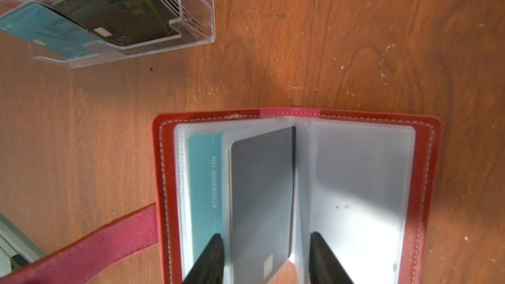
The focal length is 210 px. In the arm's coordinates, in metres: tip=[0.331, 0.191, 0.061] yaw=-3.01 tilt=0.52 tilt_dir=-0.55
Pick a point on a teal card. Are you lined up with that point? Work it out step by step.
Teal card: pixel (33, 22)
Spot straight below the gripper: (295, 194)
Error right in the picture ≈ -0.206 m
Error up in the picture ≈ 0.118 m
Picture right, in the arm's axes = (cos(yaw), sin(yaw)) = (cos(-3.01), sin(-3.01)) = (-0.991, -0.131)
Picture up, in the arm's axes = (-sin(yaw), cos(yaw)) = (0.131, -0.991)
Move = error right * picture right + error up * picture up = -0.206 * (-0.991, -0.131) + 0.118 * (0.131, -0.991) = (0.220, -0.090) m
New position = tip + move = (0.331, 0.191) + (0.220, -0.090) = (0.551, 0.101) m
Distance to move = sqrt(0.220^2 + (-0.090)^2) = 0.238 m
Lined up (within 0.02 m)? 0.238 >= 0.02, so no
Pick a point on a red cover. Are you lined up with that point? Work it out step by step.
Red cover: pixel (427, 125)
Spot straight below the gripper: (295, 194)
Error right in the picture ≈ 0.069 m
Error up in the picture ≈ 0.049 m
Picture right, in the arm's axes = (cos(yaw), sin(yaw)) = (cos(-3.01), sin(-3.01)) = (-0.991, -0.131)
Picture up, in the arm's axes = (-sin(yaw), cos(yaw)) = (0.131, -0.991)
Move = error right * picture right + error up * picture up = 0.069 * (-0.991, -0.131) + 0.049 * (0.131, -0.991) = (-0.062, -0.058) m
New position = tip + move = (0.331, 0.191) + (-0.062, -0.058) = (0.269, 0.133) m
Distance to move = sqrt((-0.062)^2 + (-0.058)^2) = 0.085 m
Lined up (within 0.02 m)? 0.085 >= 0.02, so no
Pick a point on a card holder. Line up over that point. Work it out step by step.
Card holder: pixel (363, 157)
Spot straight below the gripper: (295, 194)
Error right in the picture ≈ 0.041 m
Error up in the picture ≈ 0.032 m
Picture right, in the arm's axes = (cos(yaw), sin(yaw)) = (cos(-3.01), sin(-3.01)) = (-0.991, -0.131)
Picture up, in the arm's axes = (-sin(yaw), cos(yaw)) = (0.131, -0.991)
Move = error right * picture right + error up * picture up = 0.041 * (-0.991, -0.131) + 0.032 * (0.131, -0.991) = (-0.036, -0.037) m
New position = tip + move = (0.331, 0.191) + (-0.036, -0.037) = (0.295, 0.154) m
Distance to move = sqrt((-0.036)^2 + (-0.037)^2) = 0.052 m
Lined up before moving (within 0.02 m)? 0.052 >= 0.02, so no
